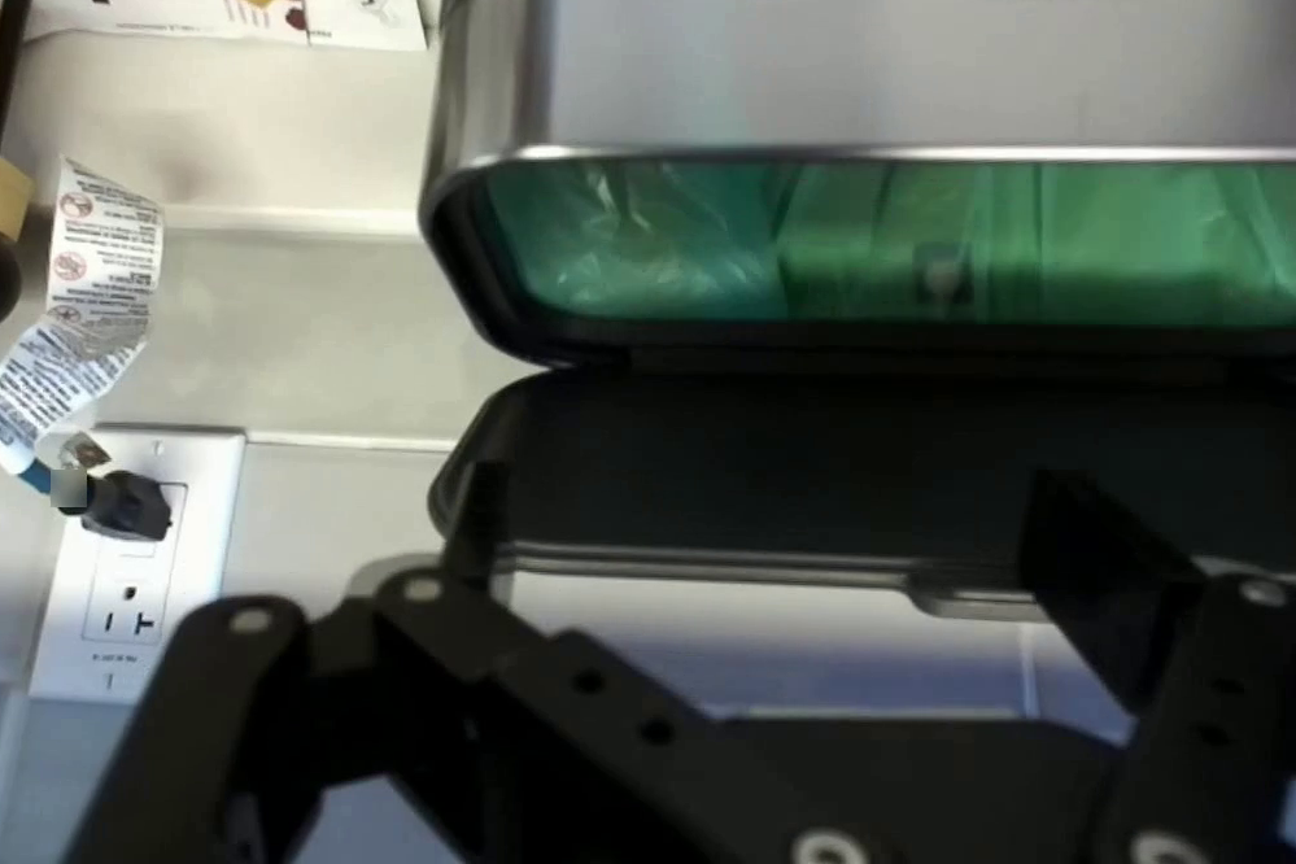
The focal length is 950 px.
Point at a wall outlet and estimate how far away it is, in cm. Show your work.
Position in the image: (127, 587)
Endpoints: (61, 547), (220, 584)
Apparent size = √((220 − 61)² + (584 − 547)²) = 163 px
Real size ≈ 7.0 cm
Distance = focal length × real size / apparent size = 950 × 7.0 / 163 = 40.8 cm
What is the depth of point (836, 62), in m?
0.168
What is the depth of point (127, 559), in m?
0.395
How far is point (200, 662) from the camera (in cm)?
10.0
